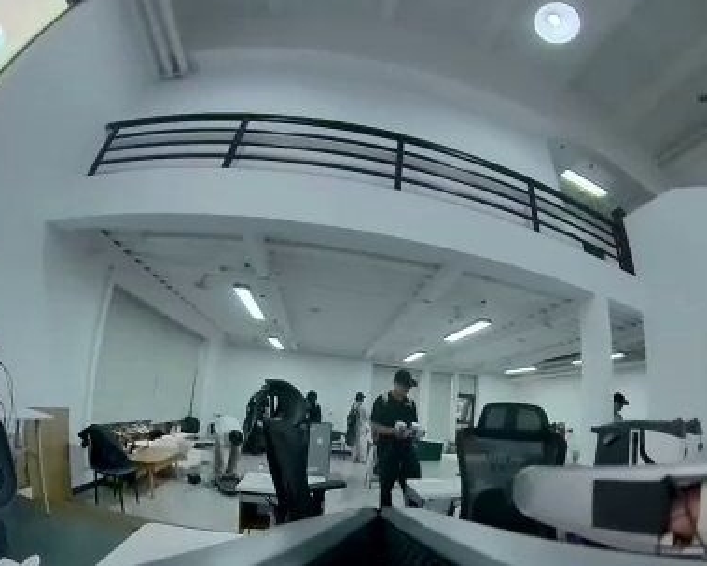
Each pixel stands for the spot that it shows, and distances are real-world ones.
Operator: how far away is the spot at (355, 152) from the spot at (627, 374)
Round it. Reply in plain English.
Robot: Around 5.6 m, point to point.
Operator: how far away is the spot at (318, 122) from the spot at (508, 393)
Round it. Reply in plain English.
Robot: Around 5.5 m, point to point.
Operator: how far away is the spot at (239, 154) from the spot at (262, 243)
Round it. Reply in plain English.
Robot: Around 0.8 m, point to point.
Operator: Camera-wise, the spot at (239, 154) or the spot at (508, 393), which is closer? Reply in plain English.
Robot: The spot at (239, 154), it seems.
